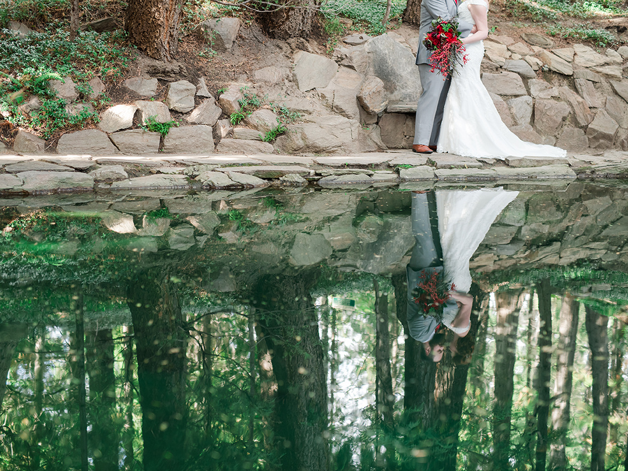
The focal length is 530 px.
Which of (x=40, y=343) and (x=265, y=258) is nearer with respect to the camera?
(x=40, y=343)

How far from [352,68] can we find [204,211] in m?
4.92

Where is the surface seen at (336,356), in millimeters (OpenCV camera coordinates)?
(106, 583, 2544)

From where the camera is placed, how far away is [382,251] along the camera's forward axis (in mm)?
4074

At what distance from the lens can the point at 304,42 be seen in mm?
9260

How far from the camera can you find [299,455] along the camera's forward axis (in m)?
1.88

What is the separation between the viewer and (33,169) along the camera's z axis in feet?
20.4

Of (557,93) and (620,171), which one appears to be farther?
(557,93)

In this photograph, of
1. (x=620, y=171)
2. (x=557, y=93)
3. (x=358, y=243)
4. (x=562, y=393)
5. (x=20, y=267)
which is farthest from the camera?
(x=557, y=93)

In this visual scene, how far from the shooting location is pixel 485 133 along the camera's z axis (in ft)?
26.8

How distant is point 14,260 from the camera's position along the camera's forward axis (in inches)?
146

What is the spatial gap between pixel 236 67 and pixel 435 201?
4.59 m

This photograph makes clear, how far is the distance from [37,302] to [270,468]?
192 centimetres

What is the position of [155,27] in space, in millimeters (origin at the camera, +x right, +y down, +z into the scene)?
(-2443, -3210, 8171)

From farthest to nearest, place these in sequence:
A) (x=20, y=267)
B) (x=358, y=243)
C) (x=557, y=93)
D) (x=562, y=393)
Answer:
(x=557, y=93)
(x=358, y=243)
(x=20, y=267)
(x=562, y=393)

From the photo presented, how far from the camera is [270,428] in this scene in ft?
6.67

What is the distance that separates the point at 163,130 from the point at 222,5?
132 inches

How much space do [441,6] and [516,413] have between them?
6973 mm

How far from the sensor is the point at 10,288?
3228 millimetres

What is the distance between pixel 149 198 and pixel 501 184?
464 centimetres

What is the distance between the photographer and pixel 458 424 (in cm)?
209

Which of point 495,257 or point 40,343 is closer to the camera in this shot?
point 40,343

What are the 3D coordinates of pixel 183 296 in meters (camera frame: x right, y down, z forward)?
(-0.78, 0.36, 3.16)
